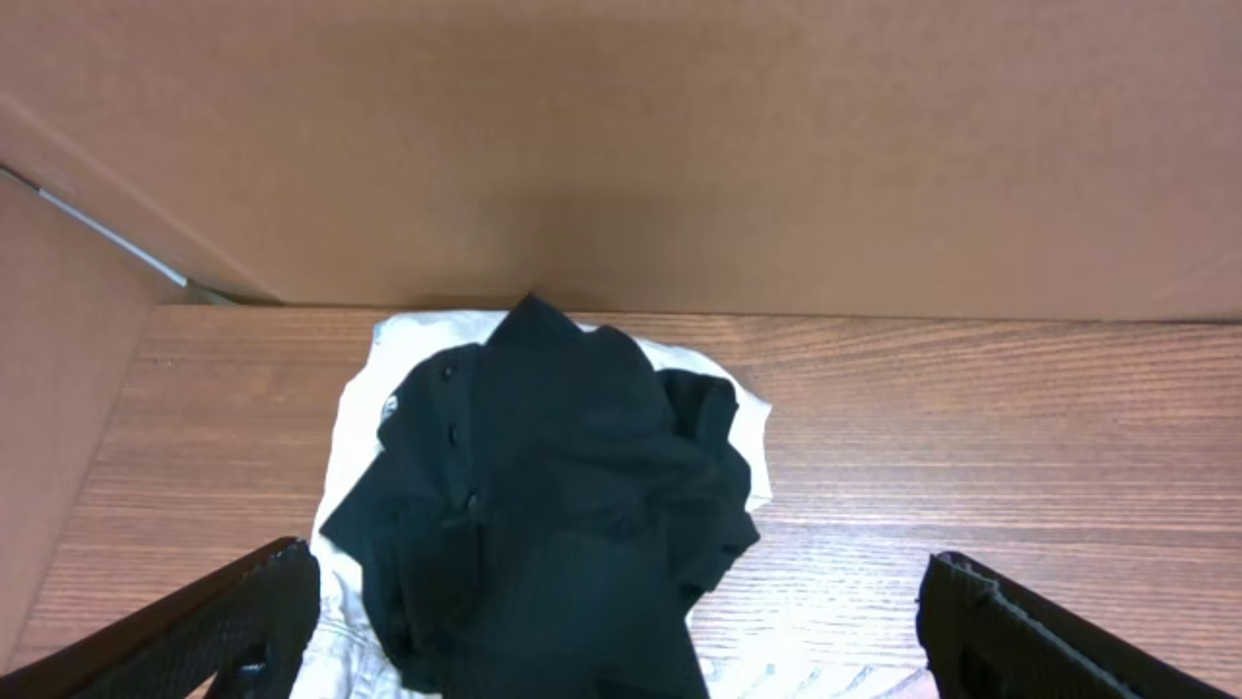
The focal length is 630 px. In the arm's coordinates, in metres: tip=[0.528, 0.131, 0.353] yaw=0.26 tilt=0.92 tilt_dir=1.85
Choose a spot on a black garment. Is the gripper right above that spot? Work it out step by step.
Black garment: at (540, 523)
Where the gripper would land: (627, 635)
Gap right in the picture ≈ -0.043 m
Gap up in the picture ≈ 0.051 m
Picture right, in the arm's axes = (cos(yaw), sin(yaw)) = (cos(0.26), sin(0.26)) = (0.966, 0.257)
Picture up, in the arm's axes = (-sin(yaw), cos(yaw)) = (-0.257, 0.966)
Move = gap right × picture right + gap up × picture up = -0.043 × (0.966, 0.257) + 0.051 × (-0.257, 0.966) = (-0.055, 0.038) m
Target = tip + move = (0.528, 0.131) + (-0.055, 0.038) = (0.473, 0.169) m
Length of the move = √((-0.055)² + 0.038²) = 0.067 m
Lined up (within 0.02 m)? 0.067 ≥ 0.02, so no
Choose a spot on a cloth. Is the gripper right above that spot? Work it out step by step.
Cloth: at (346, 668)
Where the gripper would land: (627, 635)
Gap right in the picture ≈ -0.148 m
Gap up in the picture ≈ -0.016 m
Picture right, in the arm's axes = (cos(yaw), sin(yaw)) = (cos(0.26), sin(0.26)) = (0.966, 0.257)
Picture up, in the arm's axes = (-sin(yaw), cos(yaw)) = (-0.257, 0.966)
Move = gap right × picture right + gap up × picture up = -0.148 × (0.966, 0.257) + (-0.016) × (-0.257, 0.966) = (-0.139, -0.053) m
Target = tip + move = (0.528, 0.131) + (-0.139, -0.053) = (0.389, 0.078) m
Length of the move = √((-0.139)² + (-0.053)²) = 0.149 m
Lined up (within 0.02 m)? 0.149 ≥ 0.02, so no
